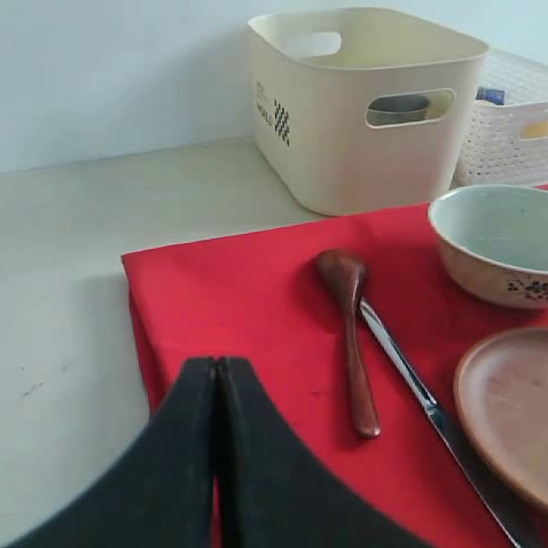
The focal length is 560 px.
Describe the move, relative to the hand, that would put the fingertips at the silver knife @ (506, 507).
A. left: 5.7 inches / up: 5.9 inches / forward: 4.8 inches B. right: 5.7 inches / up: 5.9 inches / forward: 4.8 inches C. right: 5.7 inches / down: 5.9 inches / forward: 4.8 inches D. left: 5.7 inches / down: 5.9 inches / forward: 4.8 inches
Answer: C
Does the red cloth @ (243, 295) lie on the left-hand or right-hand side of the gripper?
A. left B. right
Answer: B
How far apart sideways are the gripper tips and the white bowl @ (510, 241), and in what direction?
A. left: 9.3 inches B. right: 9.3 inches
Answer: B
Please report the distance between the fingertips and the white basket @ (343, 164).
A. 7.2 inches B. 24.2 inches C. 16.1 inches D. 10.7 inches
Answer: C
